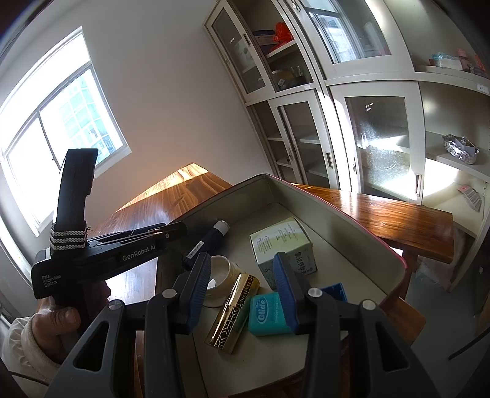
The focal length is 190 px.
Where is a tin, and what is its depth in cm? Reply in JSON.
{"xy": [352, 220], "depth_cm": 13.7}
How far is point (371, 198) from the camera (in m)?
0.638
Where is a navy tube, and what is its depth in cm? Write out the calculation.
Position in the image: (211, 239)
Endpoints: (184, 269), (227, 223)
Apparent span = √((227 − 184)² + (269 − 223)²) = 63 px
Real span ≈ 8.9 cm
Depth = focal length × real span / apparent span = 190 × 8.9 / 63 = 26.8 cm
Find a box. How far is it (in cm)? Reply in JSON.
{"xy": [278, 241], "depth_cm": 16.7}
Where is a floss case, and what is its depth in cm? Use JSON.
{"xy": [265, 315], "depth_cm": 13.9}
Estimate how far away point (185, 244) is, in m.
0.286
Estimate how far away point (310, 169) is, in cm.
126.0
